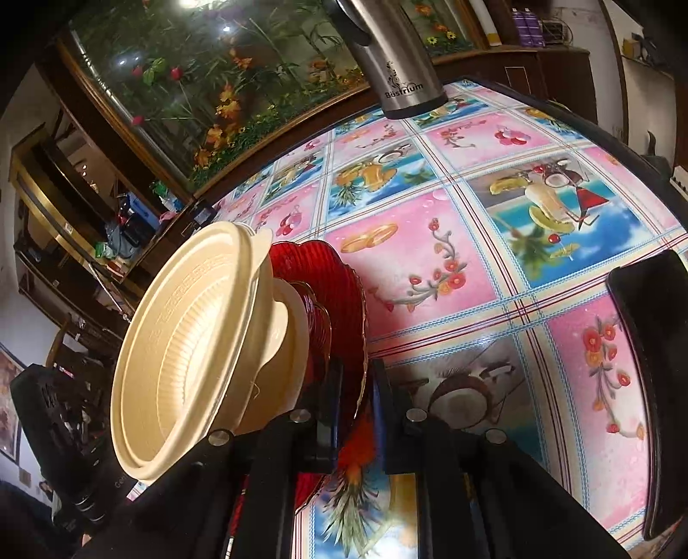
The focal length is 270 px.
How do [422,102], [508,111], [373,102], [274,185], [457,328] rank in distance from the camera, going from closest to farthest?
[457,328] → [508,111] → [422,102] → [274,185] → [373,102]

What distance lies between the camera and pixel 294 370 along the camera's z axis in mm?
102

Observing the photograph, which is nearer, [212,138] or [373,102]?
[373,102]

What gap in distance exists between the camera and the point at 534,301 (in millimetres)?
126

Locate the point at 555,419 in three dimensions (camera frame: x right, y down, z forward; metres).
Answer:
(0.098, 0.059, 0.088)

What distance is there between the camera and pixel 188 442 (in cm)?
6.6

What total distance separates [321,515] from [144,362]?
0.517 feet

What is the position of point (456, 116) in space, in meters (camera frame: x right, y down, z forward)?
(0.155, -0.266, 0.303)

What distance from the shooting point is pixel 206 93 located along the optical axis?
0.878 metres

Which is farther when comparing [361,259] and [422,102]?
[422,102]

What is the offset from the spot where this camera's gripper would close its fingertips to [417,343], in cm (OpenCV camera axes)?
(3.8, -0.8, 2.1)

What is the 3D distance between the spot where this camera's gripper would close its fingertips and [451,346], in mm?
57

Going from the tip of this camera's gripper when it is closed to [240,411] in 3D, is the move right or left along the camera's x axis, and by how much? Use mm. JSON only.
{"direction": "left", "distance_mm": 39}

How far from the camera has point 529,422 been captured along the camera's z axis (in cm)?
9.5

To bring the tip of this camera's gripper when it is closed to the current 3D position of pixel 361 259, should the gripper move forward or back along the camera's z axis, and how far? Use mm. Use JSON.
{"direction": "forward", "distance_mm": 86}

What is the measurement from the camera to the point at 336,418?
0.255 feet

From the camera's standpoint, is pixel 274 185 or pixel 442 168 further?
pixel 274 185

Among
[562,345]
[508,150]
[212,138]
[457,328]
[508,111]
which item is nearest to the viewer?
[562,345]

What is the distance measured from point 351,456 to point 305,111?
4.446ft

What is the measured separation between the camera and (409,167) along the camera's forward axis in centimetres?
26.7

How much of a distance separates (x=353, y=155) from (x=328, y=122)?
891 mm

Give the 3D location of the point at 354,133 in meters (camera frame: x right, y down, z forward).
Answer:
(0.007, -0.303, 0.429)

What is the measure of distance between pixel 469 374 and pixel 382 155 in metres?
0.299

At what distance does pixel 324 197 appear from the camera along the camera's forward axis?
1.031 ft

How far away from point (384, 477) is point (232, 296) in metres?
0.114

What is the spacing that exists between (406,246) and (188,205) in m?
1.547

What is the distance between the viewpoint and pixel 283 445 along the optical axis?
6.3cm
